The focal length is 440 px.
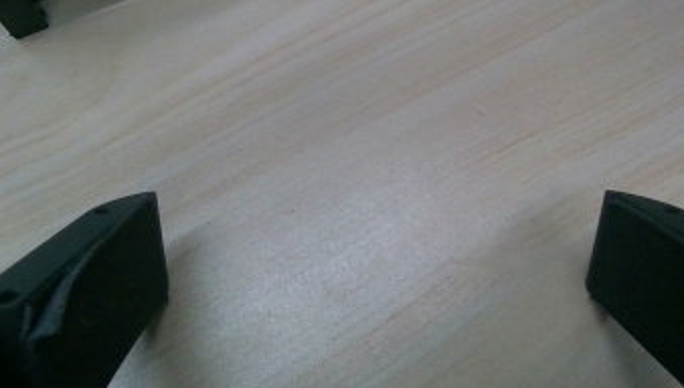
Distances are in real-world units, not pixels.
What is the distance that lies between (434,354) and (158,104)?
126mm

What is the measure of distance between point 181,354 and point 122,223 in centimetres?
4.3

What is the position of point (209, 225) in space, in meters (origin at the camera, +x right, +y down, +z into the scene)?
(-0.042, 0.010, 0.138)

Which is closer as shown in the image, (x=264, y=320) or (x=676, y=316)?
(x=676, y=316)

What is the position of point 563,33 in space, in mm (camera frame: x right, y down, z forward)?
(90, -66, 178)

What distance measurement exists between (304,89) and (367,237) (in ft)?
0.206

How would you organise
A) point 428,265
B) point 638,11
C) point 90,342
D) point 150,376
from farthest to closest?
point 638,11, point 428,265, point 150,376, point 90,342

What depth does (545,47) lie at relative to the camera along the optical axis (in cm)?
17.4

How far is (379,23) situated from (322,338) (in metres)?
0.127

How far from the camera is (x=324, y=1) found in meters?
0.186

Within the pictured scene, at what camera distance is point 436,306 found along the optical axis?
12.7 centimetres

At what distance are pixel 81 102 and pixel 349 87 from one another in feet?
0.327

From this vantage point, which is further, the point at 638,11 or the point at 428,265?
the point at 638,11

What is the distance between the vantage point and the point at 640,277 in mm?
83

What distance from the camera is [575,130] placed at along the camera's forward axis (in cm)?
15.6

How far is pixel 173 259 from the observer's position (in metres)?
0.132

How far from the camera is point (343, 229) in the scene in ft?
0.450

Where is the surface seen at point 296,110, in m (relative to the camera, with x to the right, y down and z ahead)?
(-0.017, -0.031, 0.159)

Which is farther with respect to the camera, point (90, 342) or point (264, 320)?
point (264, 320)

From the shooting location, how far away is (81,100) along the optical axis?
0.526 feet

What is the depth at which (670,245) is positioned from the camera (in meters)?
0.076

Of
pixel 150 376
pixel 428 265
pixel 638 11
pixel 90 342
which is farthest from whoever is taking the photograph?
pixel 638 11

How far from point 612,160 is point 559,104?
2.7 centimetres
